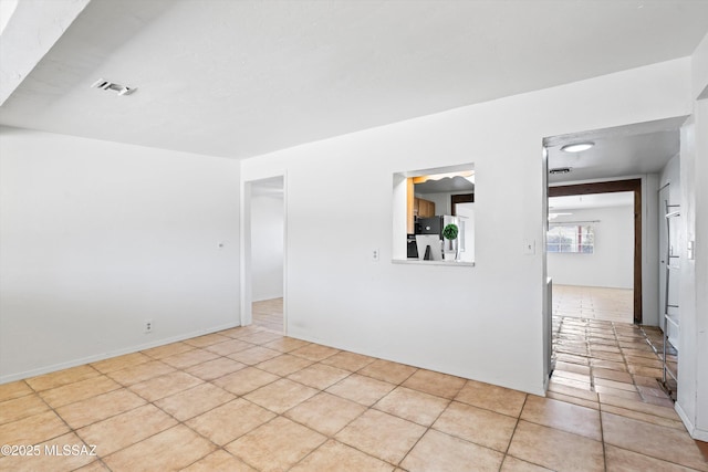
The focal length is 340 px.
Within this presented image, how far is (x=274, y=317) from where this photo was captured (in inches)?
218

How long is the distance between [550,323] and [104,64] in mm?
4355

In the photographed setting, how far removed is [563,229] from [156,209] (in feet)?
35.9

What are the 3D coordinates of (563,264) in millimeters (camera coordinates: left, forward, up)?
(-6428, 10367, -882)

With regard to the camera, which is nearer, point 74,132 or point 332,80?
point 332,80

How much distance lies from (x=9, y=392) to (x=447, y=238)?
4299 mm

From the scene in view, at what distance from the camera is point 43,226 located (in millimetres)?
3389

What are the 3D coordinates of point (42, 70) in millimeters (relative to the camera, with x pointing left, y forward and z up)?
(2065, 2242, 1101)

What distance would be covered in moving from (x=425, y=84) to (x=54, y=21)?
2.18 meters

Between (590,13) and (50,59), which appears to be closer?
(590,13)

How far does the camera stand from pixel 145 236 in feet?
13.4

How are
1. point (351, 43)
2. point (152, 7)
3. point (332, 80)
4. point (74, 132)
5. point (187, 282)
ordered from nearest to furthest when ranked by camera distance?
point (152, 7) < point (351, 43) < point (332, 80) < point (74, 132) < point (187, 282)

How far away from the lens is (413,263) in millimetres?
3400

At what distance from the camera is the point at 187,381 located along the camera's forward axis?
10.1ft

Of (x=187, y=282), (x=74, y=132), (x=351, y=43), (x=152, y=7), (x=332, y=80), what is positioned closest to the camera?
(x=152, y=7)

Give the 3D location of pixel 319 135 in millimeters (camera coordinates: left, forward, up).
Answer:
(402, 3900, 1161)

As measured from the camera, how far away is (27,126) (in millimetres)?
3268

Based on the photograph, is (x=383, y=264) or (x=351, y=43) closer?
(x=351, y=43)

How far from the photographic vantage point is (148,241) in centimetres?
412

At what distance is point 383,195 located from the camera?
3.63 meters

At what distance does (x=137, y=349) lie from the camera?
3.98 meters

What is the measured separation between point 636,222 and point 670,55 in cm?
430

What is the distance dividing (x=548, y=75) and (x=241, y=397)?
3408mm
